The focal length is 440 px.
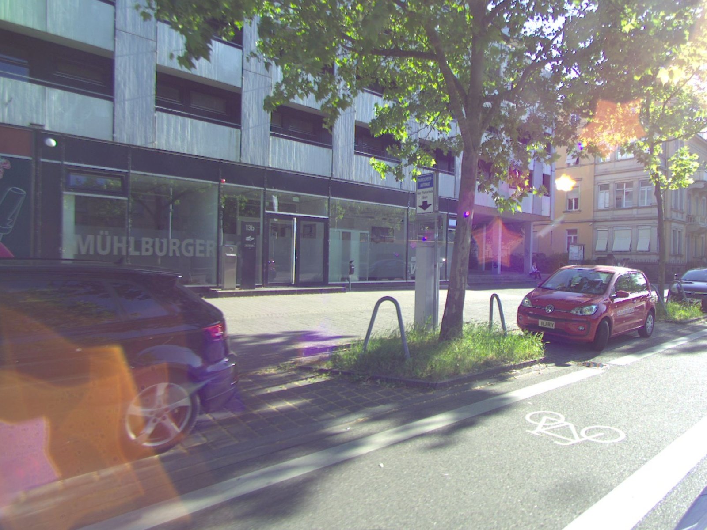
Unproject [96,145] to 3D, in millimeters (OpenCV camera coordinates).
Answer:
(-6533, -2937, 11489)

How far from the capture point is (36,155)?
1075 centimetres

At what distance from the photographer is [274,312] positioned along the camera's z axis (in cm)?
1064

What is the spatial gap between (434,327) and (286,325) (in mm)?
3023

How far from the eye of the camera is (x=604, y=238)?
128ft

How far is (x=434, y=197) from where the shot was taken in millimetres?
8171

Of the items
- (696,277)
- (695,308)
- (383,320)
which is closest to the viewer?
(383,320)

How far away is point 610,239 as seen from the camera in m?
38.4

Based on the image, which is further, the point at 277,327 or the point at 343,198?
the point at 343,198

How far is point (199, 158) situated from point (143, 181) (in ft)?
6.82

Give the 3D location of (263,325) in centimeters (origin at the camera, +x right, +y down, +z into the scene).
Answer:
(-175, 114, 863)

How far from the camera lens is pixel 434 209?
8163 mm

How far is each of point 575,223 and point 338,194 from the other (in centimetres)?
3272

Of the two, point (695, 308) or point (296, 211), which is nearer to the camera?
point (695, 308)

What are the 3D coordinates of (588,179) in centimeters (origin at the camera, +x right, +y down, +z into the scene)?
(2186, -759, 3960)

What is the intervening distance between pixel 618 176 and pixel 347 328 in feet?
126

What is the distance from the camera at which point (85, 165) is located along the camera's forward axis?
446 inches

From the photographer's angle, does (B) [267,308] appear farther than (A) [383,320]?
Yes

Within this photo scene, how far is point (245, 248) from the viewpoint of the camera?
13.4 m

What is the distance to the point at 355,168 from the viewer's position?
1918cm

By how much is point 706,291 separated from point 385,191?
1147 cm

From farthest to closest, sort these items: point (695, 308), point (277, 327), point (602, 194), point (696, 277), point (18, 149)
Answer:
point (602, 194) → point (696, 277) → point (695, 308) → point (18, 149) → point (277, 327)

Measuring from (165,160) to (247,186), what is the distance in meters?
2.53
